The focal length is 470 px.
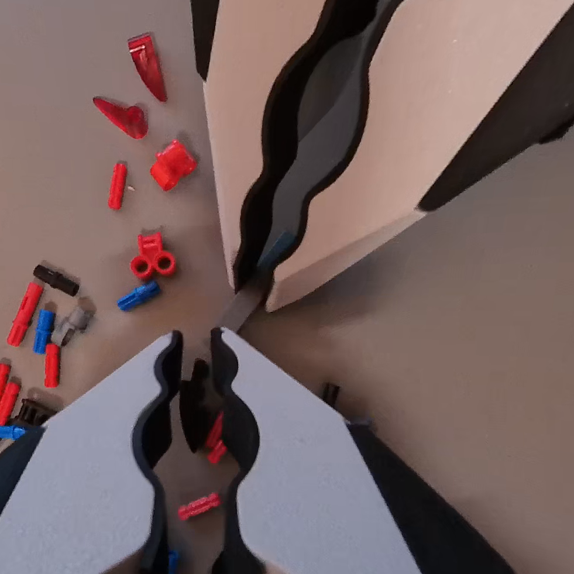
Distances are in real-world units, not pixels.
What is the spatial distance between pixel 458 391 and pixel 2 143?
187 millimetres

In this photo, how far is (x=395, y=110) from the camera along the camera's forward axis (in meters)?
0.11

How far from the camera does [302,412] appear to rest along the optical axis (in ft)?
0.32

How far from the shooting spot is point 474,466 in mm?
170

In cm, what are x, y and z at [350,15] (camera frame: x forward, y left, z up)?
(12.0, -1.1, 5.5)

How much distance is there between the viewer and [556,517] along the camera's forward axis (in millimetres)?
170

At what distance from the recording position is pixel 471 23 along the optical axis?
0.329 ft

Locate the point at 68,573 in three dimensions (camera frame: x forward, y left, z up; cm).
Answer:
(5.5, 3.0, -4.0)

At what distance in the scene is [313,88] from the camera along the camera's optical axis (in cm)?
17.2

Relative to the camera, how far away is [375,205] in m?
0.12

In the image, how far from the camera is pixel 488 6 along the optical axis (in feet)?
0.32

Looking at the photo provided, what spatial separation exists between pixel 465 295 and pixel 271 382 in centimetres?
10.1

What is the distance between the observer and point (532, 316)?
18.4 cm

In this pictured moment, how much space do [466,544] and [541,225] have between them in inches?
5.71

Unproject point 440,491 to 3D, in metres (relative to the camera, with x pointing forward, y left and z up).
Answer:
(0.167, -0.053, -0.073)
